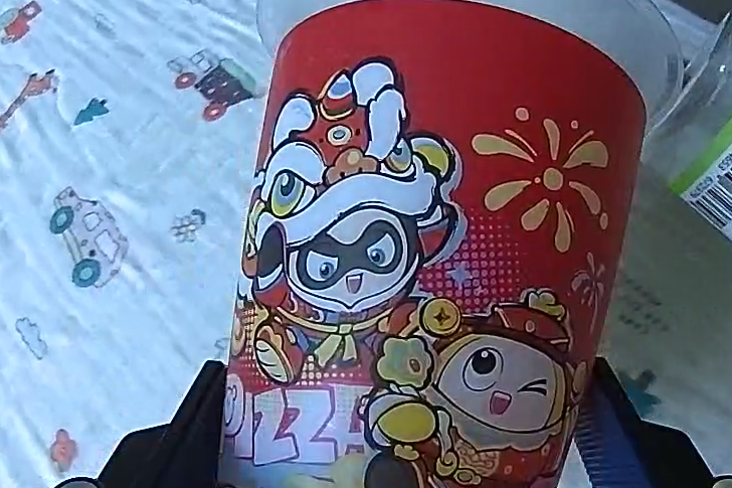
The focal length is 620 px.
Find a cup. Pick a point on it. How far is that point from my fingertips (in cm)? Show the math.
Where the fingertips would meet: at (405, 372), depth ≈ 13.1 cm
Cup: at (471, 80), depth ≈ 9.0 cm
Ahead = object depth − fingertip depth = 9.0 − 13.1 = -4.1 cm
Right of the fingertips ≈ 1.0 cm
Down from the fingertips ≈ -5.4 cm
Straight-line distance = √(ahead² + right² + down²) = √((-4.1)² + 1.0² + (-5.4)²) = 6.9 cm
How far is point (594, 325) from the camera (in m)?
0.10
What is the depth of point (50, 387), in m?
0.19
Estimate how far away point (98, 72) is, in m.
0.29
